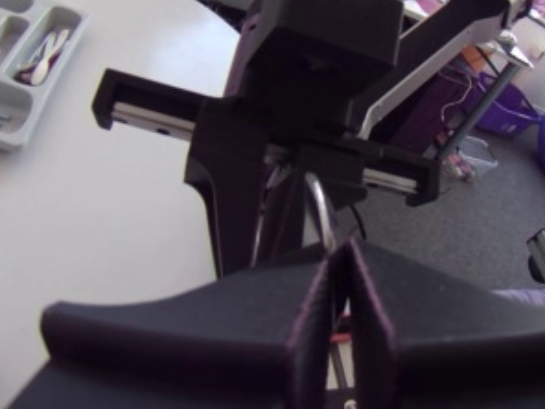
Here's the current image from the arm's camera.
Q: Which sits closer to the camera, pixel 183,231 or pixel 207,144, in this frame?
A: pixel 207,144
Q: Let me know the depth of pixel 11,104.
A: around 428 mm
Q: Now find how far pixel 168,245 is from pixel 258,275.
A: around 364 mm
